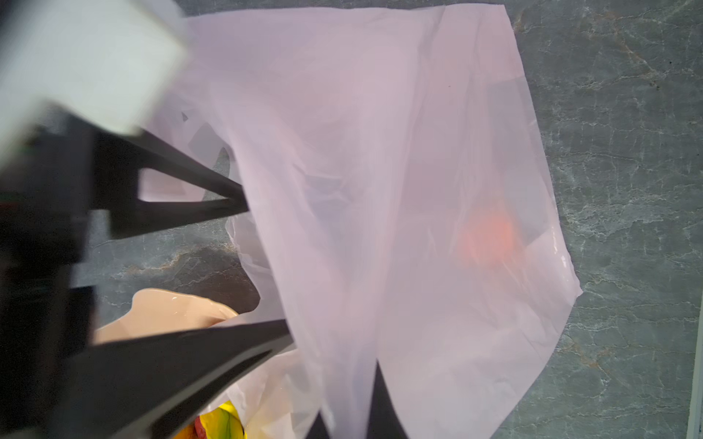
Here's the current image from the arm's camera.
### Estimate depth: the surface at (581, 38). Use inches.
~11 inches

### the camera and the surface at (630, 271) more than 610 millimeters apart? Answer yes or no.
no

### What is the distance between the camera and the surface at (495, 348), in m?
~0.26 meters

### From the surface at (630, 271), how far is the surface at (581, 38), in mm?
~251 millimeters

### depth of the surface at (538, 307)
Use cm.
~27 centimeters

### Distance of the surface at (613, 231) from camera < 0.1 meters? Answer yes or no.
no

